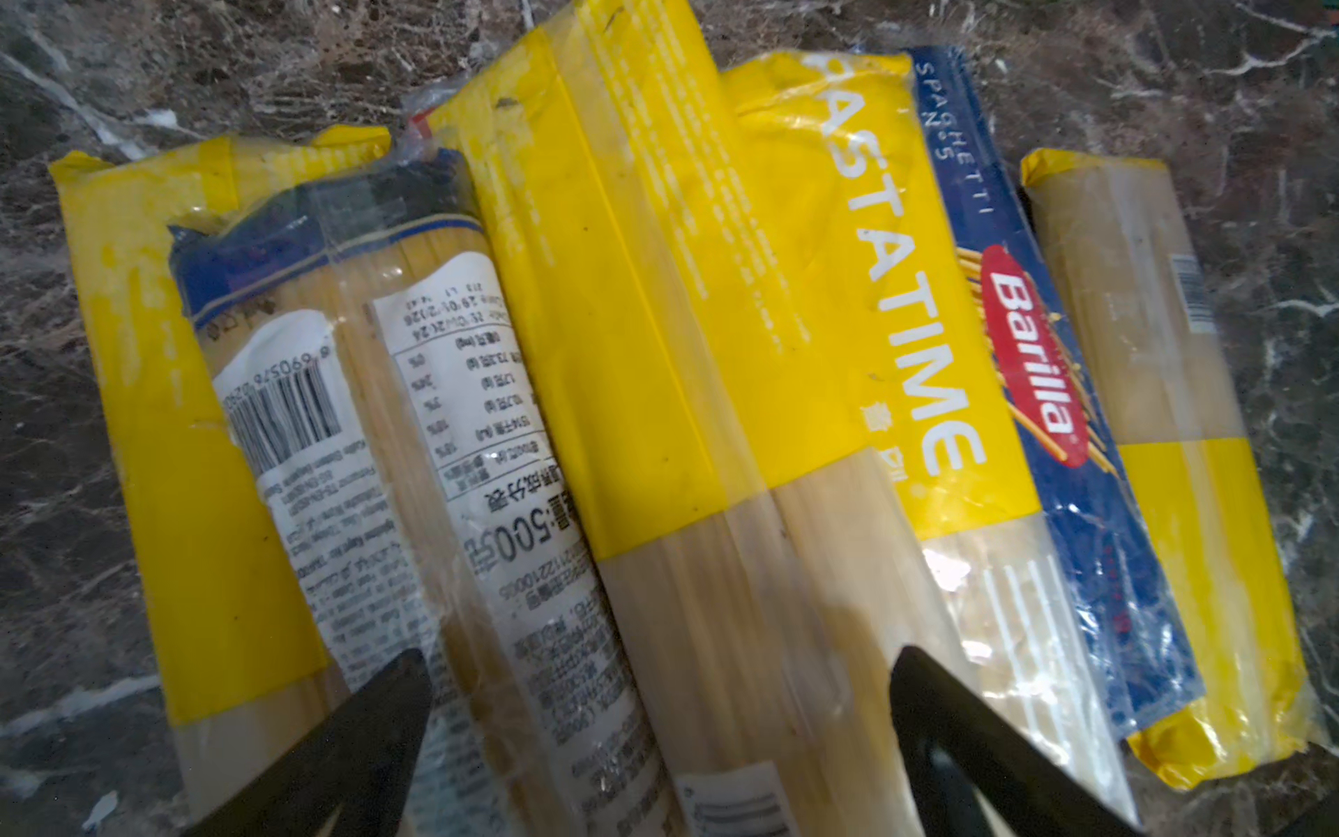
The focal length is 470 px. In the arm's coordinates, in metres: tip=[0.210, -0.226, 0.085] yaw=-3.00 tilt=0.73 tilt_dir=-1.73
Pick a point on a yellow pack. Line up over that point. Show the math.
Yellow pack: pixel (230, 617)
Spot straight below the gripper: (637, 657)
Offset right in the picture ≈ -0.093 m
Offset up in the picture ≈ 0.008 m
Picture right, in the arm's axes = (cos(yaw), sin(yaw)) = (cos(-3.00), sin(-3.00)) = (-0.990, -0.141)
Picture up, in the arm's axes = (-sin(yaw), cos(yaw)) = (0.141, -0.990)
Move = offset right * picture right + offset up * picture up = -0.093 * (-0.990, -0.141) + 0.008 * (0.141, -0.990) = (0.093, 0.005) m
New position = tip + move = (0.210, -0.226) + (0.093, 0.005) = (0.303, -0.221) m
Length of the move = sqrt(0.093^2 + 0.005^2) = 0.093 m
Lined up already (within 0.02 m)? 0.093 >= 0.02, so no
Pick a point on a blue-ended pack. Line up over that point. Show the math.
Blue-ended pack: pixel (1141, 658)
Spot straight below the gripper: (637, 657)
Offset right in the picture ≈ 0.186 m
Offset up in the picture ≈ -0.017 m
Picture right, in the arm's axes = (cos(yaw), sin(yaw)) = (cos(-3.00), sin(-3.00)) = (-0.990, -0.141)
Picture up, in the arm's axes = (-sin(yaw), cos(yaw)) = (0.141, -0.990)
Move = offset right * picture right + offset up * picture up = 0.186 * (-0.990, -0.141) + (-0.017) * (0.141, -0.990) = (-0.187, -0.009) m
New position = tip + move = (0.210, -0.226) + (-0.187, -0.009) = (0.023, -0.235) m
Length of the move = sqrt((-0.187)^2 + (-0.009)^2) = 0.187 m
Lined up already (within 0.02 m)? 0.187 >= 0.02, so no
